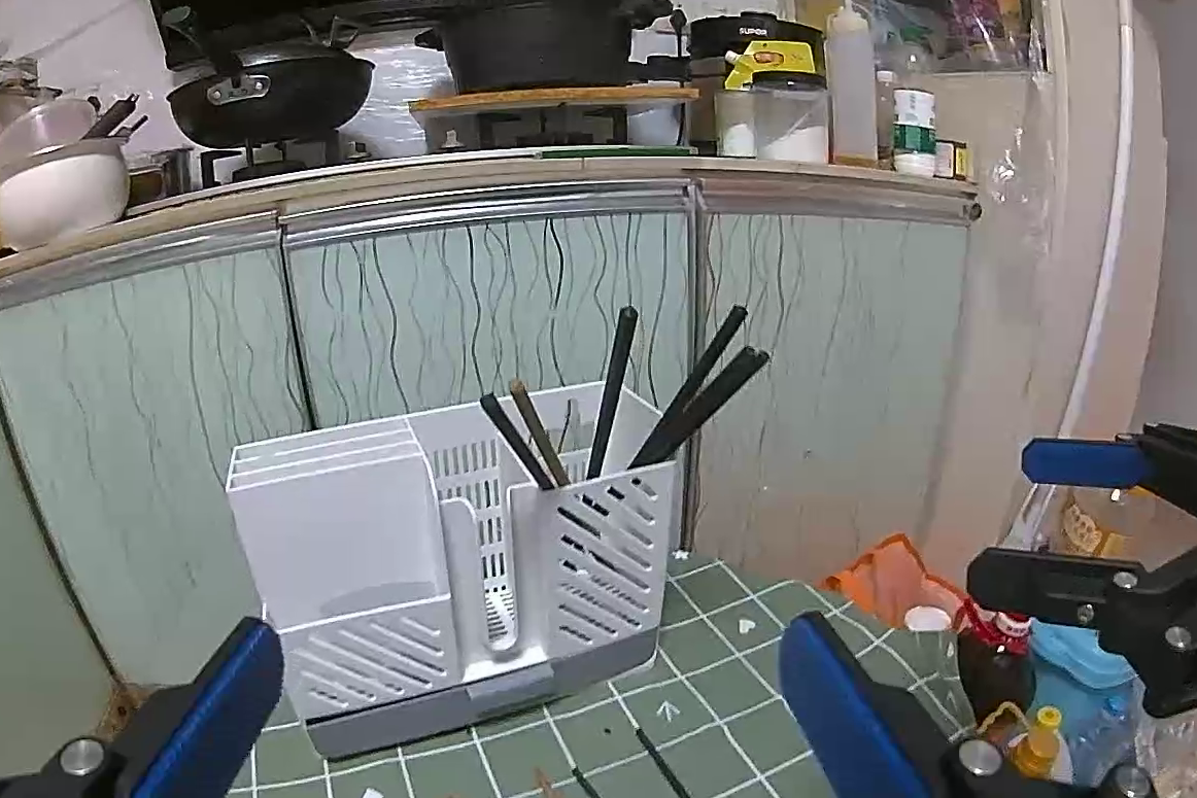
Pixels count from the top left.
the white utensil caddy at pixel column 432, row 591 real width: 243 mm.
depth at the orange bag at pixel column 889, row 582: 760 mm.
